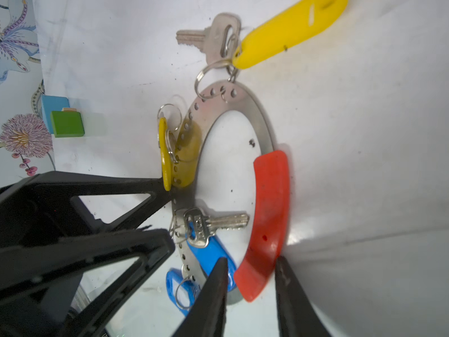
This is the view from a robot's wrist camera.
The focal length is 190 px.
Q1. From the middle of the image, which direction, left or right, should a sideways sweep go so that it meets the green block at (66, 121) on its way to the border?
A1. Left

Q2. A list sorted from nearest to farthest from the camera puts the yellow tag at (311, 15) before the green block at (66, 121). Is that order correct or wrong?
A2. Correct

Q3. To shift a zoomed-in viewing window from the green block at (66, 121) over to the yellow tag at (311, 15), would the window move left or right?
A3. Right

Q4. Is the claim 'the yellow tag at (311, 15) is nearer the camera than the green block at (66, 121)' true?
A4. Yes

